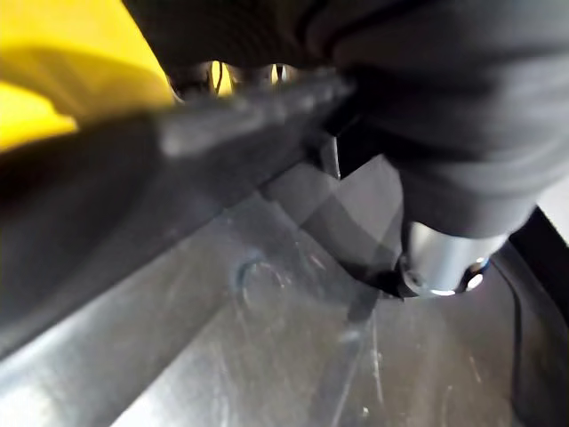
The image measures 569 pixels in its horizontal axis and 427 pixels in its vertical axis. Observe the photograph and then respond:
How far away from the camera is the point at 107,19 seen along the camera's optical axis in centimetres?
8.7

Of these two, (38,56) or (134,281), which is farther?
(134,281)

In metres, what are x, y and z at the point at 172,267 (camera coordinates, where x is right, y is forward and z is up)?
(-0.090, 0.204, -0.035)

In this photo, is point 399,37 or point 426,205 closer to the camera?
point 399,37

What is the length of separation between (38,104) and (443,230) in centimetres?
12.5

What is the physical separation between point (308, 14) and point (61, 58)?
0.072 meters

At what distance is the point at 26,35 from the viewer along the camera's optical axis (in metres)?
0.072

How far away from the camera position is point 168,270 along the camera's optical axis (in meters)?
0.203

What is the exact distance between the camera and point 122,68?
0.087 meters

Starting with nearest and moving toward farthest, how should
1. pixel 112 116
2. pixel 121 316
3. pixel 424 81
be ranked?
pixel 424 81
pixel 112 116
pixel 121 316

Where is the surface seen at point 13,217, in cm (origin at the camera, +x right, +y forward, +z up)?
(-9.6, 9.2, 0.1)

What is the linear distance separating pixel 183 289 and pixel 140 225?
0.435 ft

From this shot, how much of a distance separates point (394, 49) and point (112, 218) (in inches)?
4.85

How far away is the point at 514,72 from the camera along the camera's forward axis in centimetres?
6.9

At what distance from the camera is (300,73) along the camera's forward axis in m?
0.076

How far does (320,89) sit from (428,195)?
0.151ft

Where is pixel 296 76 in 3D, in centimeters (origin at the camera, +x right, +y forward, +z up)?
(0.1, 7.0, 3.7)

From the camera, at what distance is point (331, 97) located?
0.235 feet

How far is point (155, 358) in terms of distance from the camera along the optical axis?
18.5cm

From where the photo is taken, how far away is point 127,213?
0.393 ft

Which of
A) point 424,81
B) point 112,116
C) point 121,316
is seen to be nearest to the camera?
point 424,81

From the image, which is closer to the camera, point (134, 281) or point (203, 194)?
point (203, 194)
